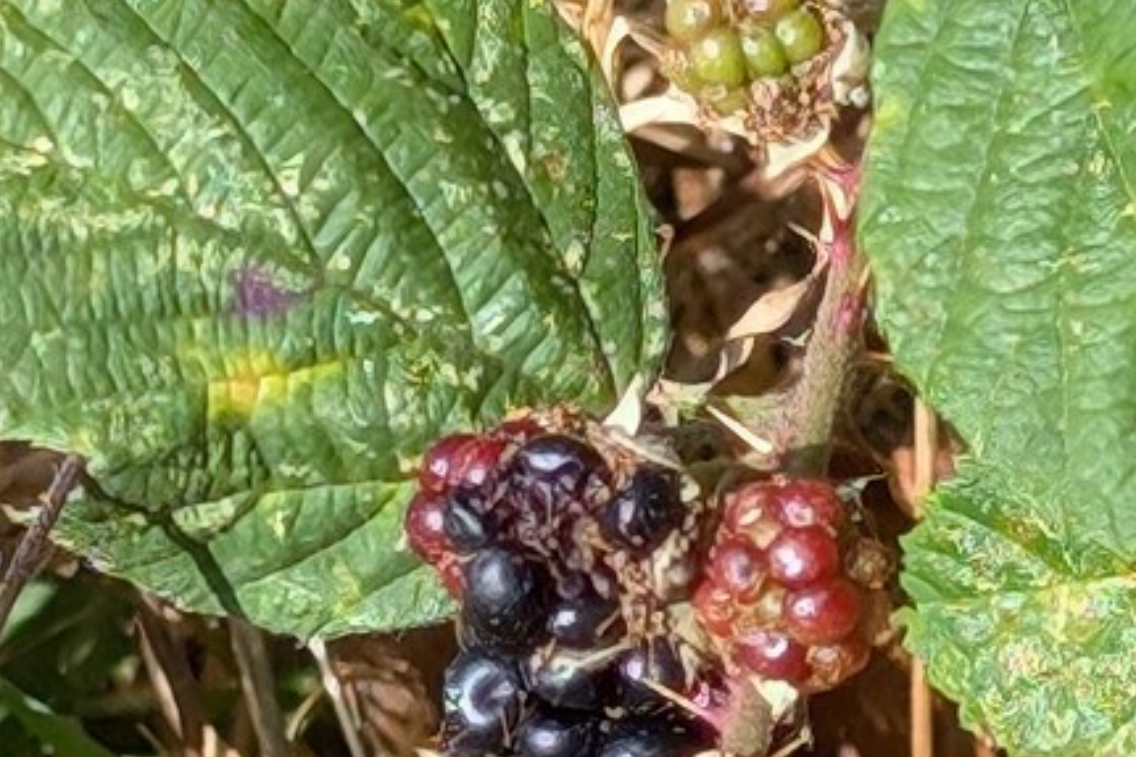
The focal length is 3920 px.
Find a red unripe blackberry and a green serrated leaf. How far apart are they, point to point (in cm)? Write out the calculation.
Red unripe blackberry: at (794, 584), depth ≈ 21.3 cm
Green serrated leaf: at (267, 249), depth ≈ 23.4 cm
Gap in the image plane ≈ 3.8 cm
Depth gap = 23.4 − 21.3 = 2.1 cm
Distance = √(gap in the image plane² + depth gap²) = √(3.8² + 2.1²) = 4.3 cm
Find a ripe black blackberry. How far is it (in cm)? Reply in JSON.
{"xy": [565, 623], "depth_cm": 21.4}
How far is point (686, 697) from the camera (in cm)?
21.7
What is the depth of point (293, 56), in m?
0.234
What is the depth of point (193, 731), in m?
0.311
